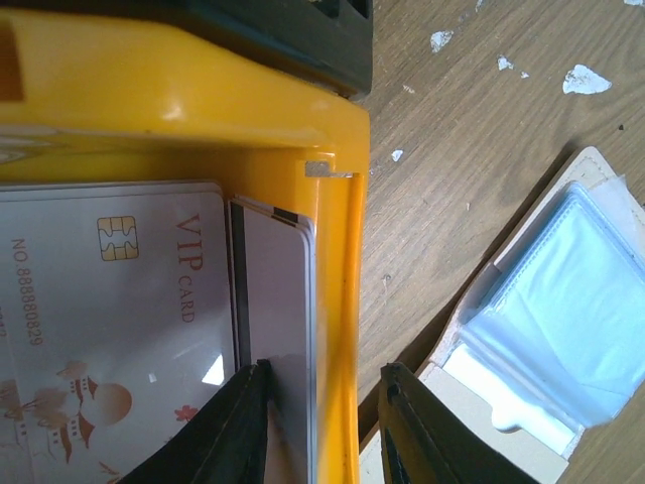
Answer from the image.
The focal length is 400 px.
Of the flat VIP card seen at (112, 304) and the orange tray seen at (182, 91), the one sitting further away is the flat VIP card.
The pinkish-grey card seen at (277, 304) is at a depth of 9 cm.
Seen from the camera, the point at (485, 279) lies at a depth of 15 cm.
The point at (509, 116) lies at roughly 14 cm from the camera.
Comparing the point at (527, 444) with the point at (393, 164), the nearer to the camera is the point at (393, 164).
The estimated depth of the point at (288, 160) from the camera is 8 cm.
Of the point at (40, 221) and the point at (374, 419), the one nearer the lens is the point at (40, 221).
From the point at (288, 160) to the flat VIP card seen at (112, 304) it is 6 cm.
